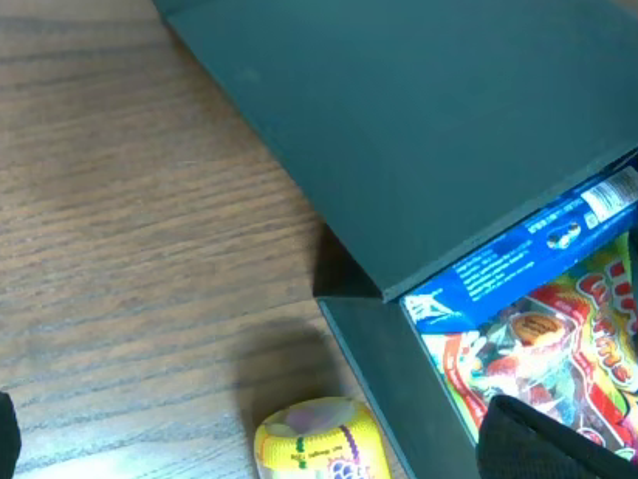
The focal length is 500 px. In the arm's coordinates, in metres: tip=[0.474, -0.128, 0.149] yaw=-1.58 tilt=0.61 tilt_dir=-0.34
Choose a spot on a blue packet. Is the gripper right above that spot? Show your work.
Blue packet: at (600, 210)
Spot straight below the gripper: (171, 346)
Offset right in the picture: about 0.186 m
Offset up in the picture: about 0.066 m
Picture right, in the arm's axes = (cos(yaw), sin(yaw)) = (cos(-1.58), sin(-1.58)) = (-0.009, -1.000)
Picture up, in the arm's axes = (-sin(yaw), cos(yaw)) = (1.000, -0.009)
Move = offset right * picture right + offset up * picture up = 0.186 * (-0.009, -1.000) + 0.066 * (1.000, -0.009) = (0.064, -0.187) m
Target = tip + move = (0.474, -0.128) + (0.064, -0.187) = (0.538, -0.315) m
Length of the move = sqrt(0.064^2 + (-0.187)^2) = 0.198 m
Lined up (within 0.02 m)? 0.198 >= 0.02, so no
